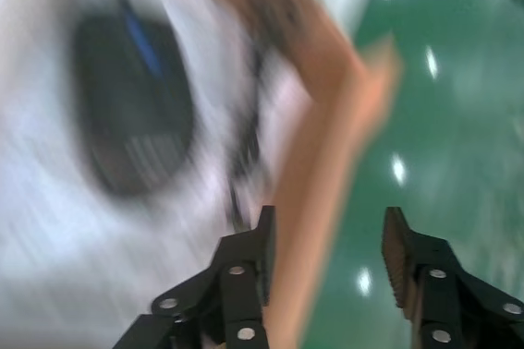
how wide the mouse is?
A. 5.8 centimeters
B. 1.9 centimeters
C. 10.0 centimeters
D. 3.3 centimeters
A
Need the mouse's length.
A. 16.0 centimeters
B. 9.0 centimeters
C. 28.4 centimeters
B
